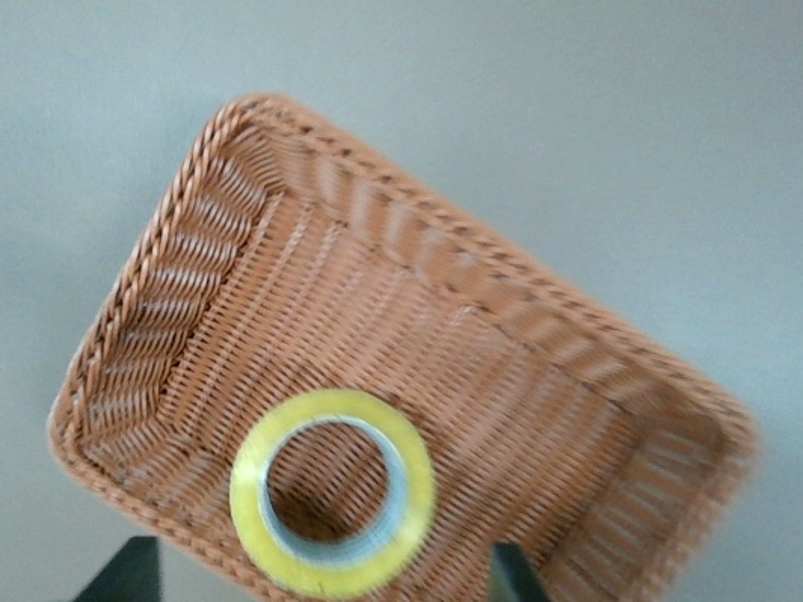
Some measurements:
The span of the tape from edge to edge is 10 centimetres.
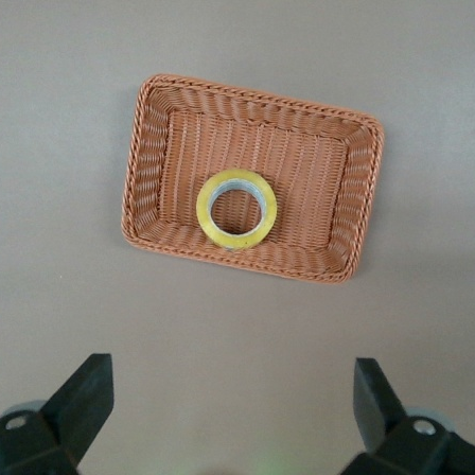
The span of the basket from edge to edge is 22 centimetres.
